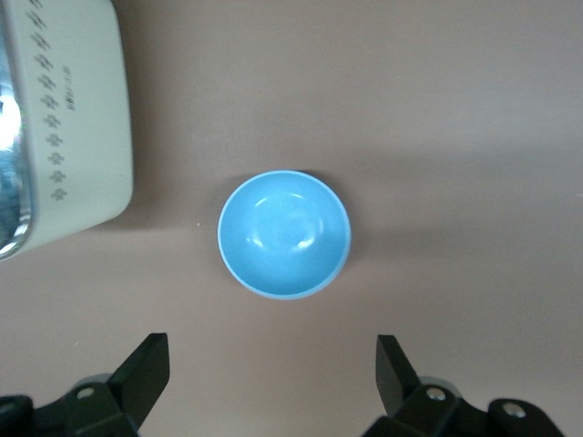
1. Tell me how far it is between the spot at pixel (167, 182) and the spot at pixel (272, 384). Use m.
0.281
2. Tell me how far into the scene the spot at pixel (568, 125) sits, measured from the camera. Use m.
0.379
3. Which one is more in the foreground, the spot at pixel (199, 107) or the spot at pixel (272, 384)?
spot at pixel (199, 107)
4. Is the spot at pixel (165, 87) nearer the camera than the spot at pixel (191, 355), or is it the reverse?
spot at pixel (165, 87)
5. Looking at this photo, what's the depth of the spot at pixel (431, 159), in m?
0.388
6. I want to know how far the spot at pixel (167, 182) is from the camera. Use m.
0.396
7. How far does the spot at pixel (199, 107) sit from the spot at pixel (191, 355), in m?
0.297
